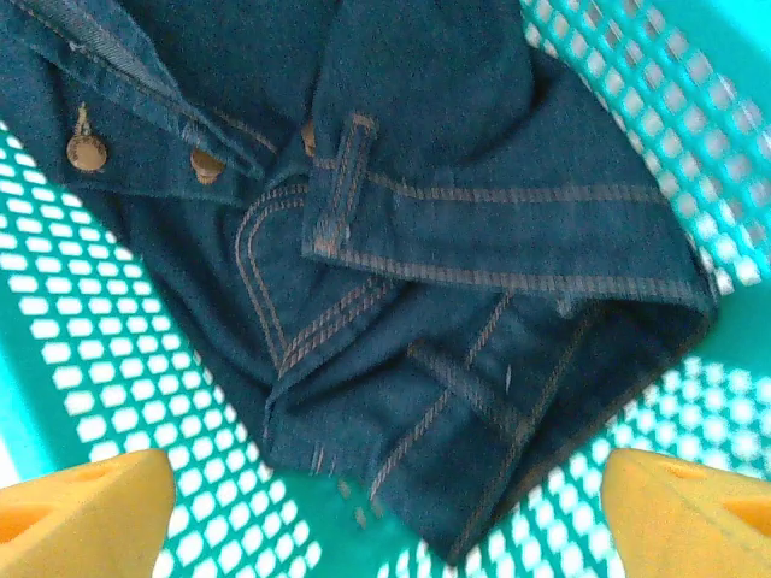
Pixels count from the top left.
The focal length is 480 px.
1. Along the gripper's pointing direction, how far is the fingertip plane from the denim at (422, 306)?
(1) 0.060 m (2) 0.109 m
(2) 0.109 m
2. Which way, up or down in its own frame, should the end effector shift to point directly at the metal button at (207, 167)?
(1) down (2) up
(2) up
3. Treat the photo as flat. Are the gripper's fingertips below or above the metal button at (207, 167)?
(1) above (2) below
(2) below
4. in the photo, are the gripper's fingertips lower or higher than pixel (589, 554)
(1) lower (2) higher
(2) higher
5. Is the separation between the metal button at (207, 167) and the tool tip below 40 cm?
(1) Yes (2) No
(1) Yes
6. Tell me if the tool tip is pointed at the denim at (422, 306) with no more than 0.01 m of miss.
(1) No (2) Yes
(1) No
